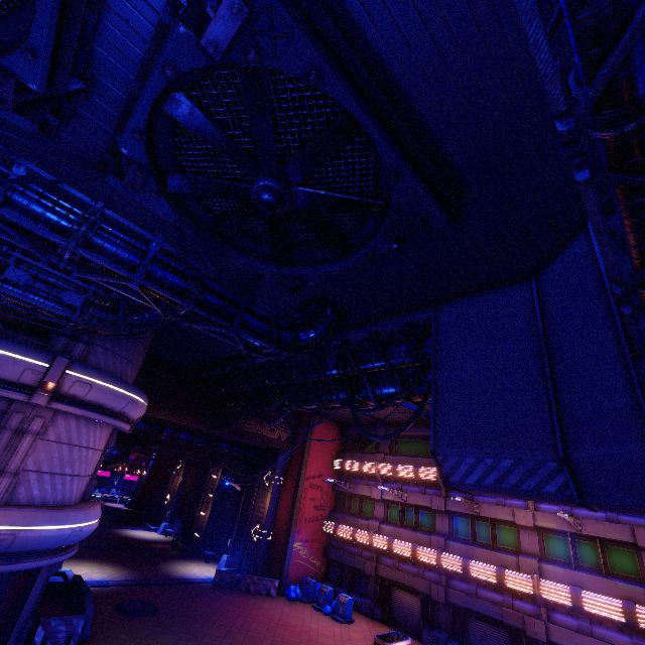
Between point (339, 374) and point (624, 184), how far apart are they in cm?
1200

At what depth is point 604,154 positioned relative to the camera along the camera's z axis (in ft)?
8.98

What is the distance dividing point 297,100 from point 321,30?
1162 millimetres

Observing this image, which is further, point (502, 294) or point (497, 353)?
point (502, 294)

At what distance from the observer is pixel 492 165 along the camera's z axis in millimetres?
6164

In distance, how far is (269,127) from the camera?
5164 millimetres

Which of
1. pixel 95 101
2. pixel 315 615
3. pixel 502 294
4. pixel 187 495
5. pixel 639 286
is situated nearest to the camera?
pixel 639 286

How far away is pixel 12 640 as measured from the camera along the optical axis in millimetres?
11312

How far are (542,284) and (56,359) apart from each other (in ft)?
49.8

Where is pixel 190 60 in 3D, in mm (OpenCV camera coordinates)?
(-1771, -3523, 4344)

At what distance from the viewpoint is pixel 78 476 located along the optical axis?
1241 cm

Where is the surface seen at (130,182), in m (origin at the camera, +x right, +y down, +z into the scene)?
(-3.82, -2.77, 6.41)

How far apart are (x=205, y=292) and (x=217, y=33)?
540cm

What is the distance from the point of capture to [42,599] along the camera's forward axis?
15492 millimetres

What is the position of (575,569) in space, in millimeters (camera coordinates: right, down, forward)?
(12446, 12149, 15836)

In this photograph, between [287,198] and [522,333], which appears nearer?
[287,198]

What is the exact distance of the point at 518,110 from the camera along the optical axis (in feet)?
17.3

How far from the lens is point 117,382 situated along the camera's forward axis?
42.0ft

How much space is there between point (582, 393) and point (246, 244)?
26.5ft

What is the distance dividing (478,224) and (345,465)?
80.0ft

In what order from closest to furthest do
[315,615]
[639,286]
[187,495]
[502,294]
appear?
[639,286]
[502,294]
[315,615]
[187,495]

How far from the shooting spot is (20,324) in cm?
1170

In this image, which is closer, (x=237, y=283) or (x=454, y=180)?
(x=454, y=180)
